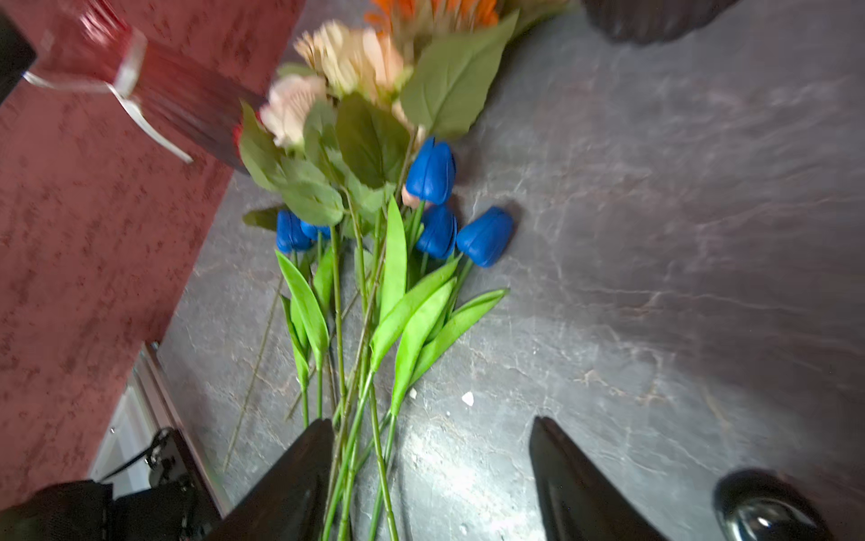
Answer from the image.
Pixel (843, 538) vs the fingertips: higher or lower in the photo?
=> lower
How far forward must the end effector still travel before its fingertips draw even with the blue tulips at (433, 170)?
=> 151 mm
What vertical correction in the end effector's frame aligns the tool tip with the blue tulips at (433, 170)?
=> up by 49 mm
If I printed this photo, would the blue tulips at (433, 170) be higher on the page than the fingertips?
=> yes
